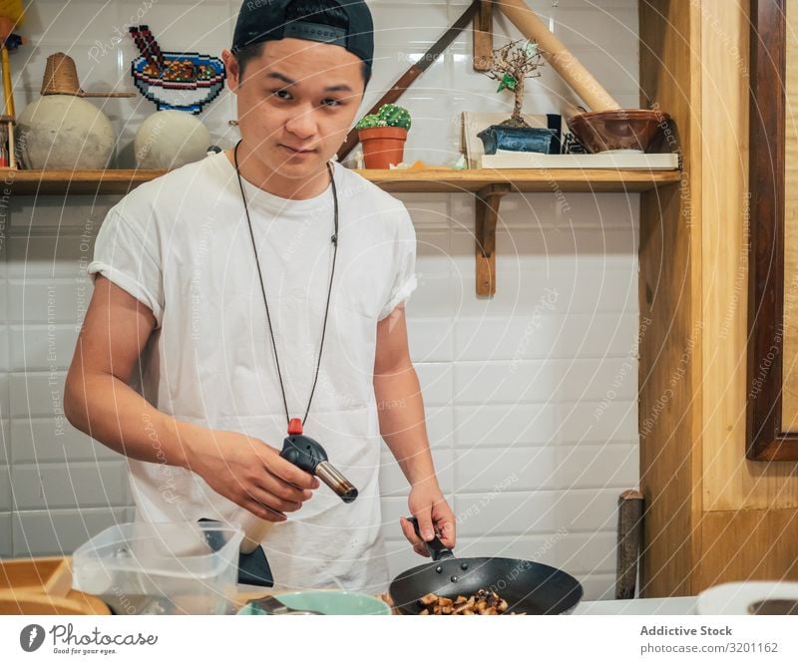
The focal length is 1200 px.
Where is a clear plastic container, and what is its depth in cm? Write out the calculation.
Location: (162, 567)
Edges: (72, 567), (237, 567)
Size in the image = 237 - 72 = 165 px
True size: about 20.0 cm
Distance = focal length * true size / size in the image = 1200 * 20.0 / 165 = 145.5 cm
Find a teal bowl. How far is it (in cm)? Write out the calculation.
Location: (330, 602)
Edges: (244, 606), (390, 608)
Size in the image = sqrt((390 - 244)^2 + (608 - 606)^2) = 146 px
True size: about 17.7 cm
Distance = focal length * true size / size in the image = 1200 * 17.7 / 146 = 145.5 cm
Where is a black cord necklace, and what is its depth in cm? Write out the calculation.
Location: (334, 240)
Edges: (240, 141), (300, 432)
Size in the image = sqrt((300 - 240)^2 + (432 - 141)^2) = 297 px
True size: about 39.3 cm
Distance = focal length * true size / size in the image = 1200 * 39.3 / 297 = 158.8 cm
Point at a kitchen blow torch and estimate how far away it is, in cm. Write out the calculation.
Location: (260, 527)
Edges: (240, 581), (320, 444)
Size in the image = sqrt((320 - 240)^2 + (581 - 444)^2) = 159 px
True size: about 20.9 cm
Distance = focal length * true size / size in the image = 1200 * 20.9 / 159 = 157.7 cm
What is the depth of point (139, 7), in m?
1.606
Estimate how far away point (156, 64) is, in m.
1.610
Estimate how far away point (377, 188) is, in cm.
163.0
